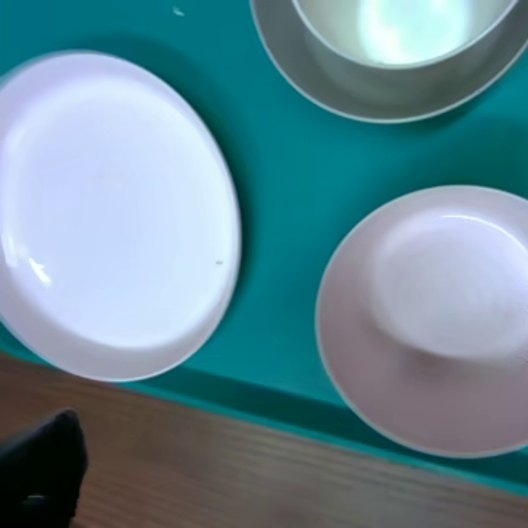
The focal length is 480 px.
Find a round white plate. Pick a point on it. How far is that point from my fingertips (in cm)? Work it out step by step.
Where the fingertips would meet: at (308, 436), depth: about 9.5 cm
Round white plate: at (97, 207), depth: about 29.8 cm
Forward = object depth - fingertip depth = 29.8 - 9.5 = 20.3 cm
Right of the fingertips: about -13.3 cm
Down from the fingertips: about -6.9 cm
Distance = sqrt(forward^2 + right^2 + down^2) = sqrt(20.3^2 + (-13.3)^2 + (-6.9)^2) = 25.2 cm
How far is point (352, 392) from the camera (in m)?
0.236
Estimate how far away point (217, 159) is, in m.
0.268
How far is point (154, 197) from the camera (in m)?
0.284
